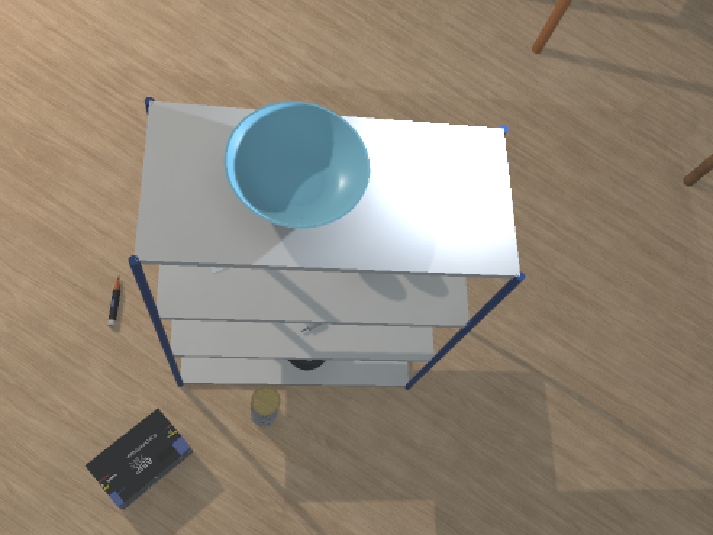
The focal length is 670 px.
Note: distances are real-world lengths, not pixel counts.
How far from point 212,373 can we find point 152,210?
2.015ft

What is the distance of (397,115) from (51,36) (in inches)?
32.81

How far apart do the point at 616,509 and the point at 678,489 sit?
0.510 ft

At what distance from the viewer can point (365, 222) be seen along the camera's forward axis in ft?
2.742

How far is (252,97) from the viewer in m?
1.624

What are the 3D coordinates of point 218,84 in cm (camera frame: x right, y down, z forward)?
(-32.9, -43.4, 162.2)

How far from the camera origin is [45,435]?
1.258 meters

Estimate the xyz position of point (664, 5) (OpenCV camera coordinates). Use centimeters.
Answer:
(88.7, -75.4, 197.0)

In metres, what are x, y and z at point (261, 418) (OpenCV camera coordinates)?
(-0.177, 0.281, 1.240)

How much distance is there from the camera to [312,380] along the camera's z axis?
1.368 meters

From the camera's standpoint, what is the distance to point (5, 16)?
1601 millimetres

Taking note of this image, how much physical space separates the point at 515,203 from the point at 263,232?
0.962 meters

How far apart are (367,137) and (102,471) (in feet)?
2.532

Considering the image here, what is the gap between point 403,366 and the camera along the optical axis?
1.411 metres

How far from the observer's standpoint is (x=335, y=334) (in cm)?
120.1

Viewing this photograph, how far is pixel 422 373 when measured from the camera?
1277 millimetres

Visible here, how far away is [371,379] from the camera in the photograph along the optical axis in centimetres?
138.9

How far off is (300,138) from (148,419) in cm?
66.2
